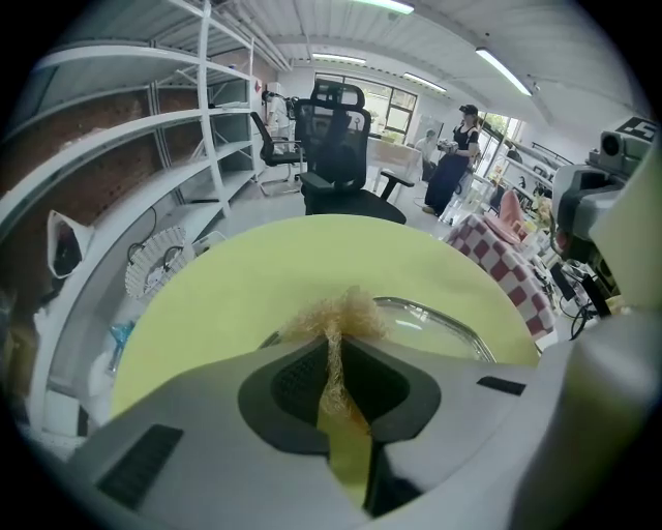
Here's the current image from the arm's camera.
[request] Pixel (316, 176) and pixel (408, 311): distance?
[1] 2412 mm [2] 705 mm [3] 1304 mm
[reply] [2]
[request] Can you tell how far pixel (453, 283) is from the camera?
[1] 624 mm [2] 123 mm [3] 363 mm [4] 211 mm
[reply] [4]
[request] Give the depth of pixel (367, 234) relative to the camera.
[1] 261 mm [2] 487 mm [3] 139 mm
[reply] [1]
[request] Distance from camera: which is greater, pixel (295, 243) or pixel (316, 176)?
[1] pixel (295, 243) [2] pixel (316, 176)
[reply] [2]
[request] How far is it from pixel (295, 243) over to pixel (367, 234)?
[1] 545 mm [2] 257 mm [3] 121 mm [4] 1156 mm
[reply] [3]
